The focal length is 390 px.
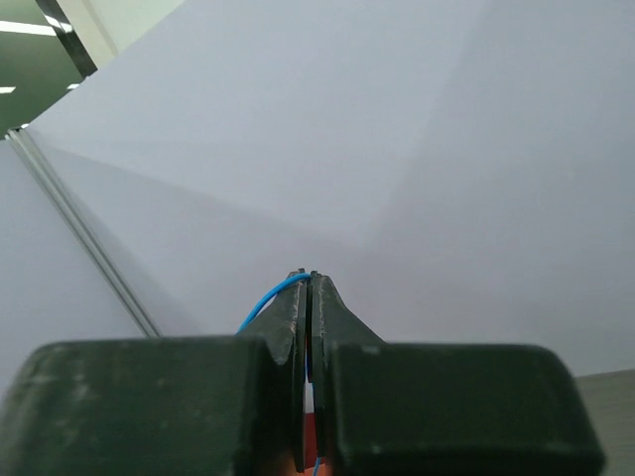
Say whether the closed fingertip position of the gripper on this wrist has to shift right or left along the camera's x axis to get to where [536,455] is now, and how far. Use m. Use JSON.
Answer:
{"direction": "right", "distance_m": 0.019}

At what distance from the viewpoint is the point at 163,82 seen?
0.730 metres

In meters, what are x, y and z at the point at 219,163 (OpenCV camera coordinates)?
(-0.196, -0.147, 0.767)

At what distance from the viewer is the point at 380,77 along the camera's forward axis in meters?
0.620

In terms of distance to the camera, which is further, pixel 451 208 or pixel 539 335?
pixel 539 335

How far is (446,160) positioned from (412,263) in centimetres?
20.5

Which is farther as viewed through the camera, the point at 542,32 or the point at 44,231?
the point at 44,231

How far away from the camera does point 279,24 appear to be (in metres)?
0.630

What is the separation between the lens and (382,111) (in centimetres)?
64.0

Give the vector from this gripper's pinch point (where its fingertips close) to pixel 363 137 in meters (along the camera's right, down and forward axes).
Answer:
(0.079, -0.190, 0.517)

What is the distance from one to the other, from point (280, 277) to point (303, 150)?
28.4 centimetres

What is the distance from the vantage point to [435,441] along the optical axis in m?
0.029

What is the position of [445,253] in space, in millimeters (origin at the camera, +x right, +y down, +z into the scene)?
(233, 29, 711)

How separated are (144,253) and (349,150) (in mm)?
564

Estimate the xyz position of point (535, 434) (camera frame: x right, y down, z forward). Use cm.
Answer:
(1.7, 1.5, 2.9)

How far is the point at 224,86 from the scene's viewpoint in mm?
699

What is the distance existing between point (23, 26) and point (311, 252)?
3.114m

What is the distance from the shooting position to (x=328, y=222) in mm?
754

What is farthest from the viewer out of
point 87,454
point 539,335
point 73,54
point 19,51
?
point 73,54

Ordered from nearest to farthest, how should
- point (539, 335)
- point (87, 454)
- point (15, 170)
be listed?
point (87, 454) → point (539, 335) → point (15, 170)

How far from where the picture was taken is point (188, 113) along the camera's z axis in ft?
2.431

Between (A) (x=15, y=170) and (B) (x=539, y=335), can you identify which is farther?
(A) (x=15, y=170)

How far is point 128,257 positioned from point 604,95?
991 mm

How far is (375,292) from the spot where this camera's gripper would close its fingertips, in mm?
656

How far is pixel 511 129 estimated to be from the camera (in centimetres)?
59.5

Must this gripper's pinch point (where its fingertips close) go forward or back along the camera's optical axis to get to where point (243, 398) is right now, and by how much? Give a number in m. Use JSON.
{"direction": "back", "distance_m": 0.114}

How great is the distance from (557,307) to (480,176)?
28.6cm
